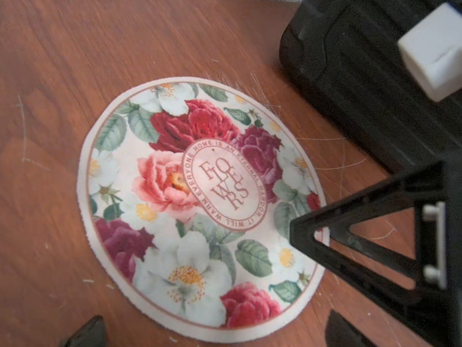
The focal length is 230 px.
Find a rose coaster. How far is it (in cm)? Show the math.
Pixel: (199, 180)
Endpoints: (120, 95), (287, 322)
Apparent span = √((287 - 120)² + (322 - 95)²) = 282 px
Real span ≈ 17.3 cm
Distance from the camera = focal length × real span / apparent span = 230 × 17.3 / 282 = 14.1 cm
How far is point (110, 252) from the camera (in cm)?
11.2
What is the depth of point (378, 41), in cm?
17.7
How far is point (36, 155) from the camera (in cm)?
11.7
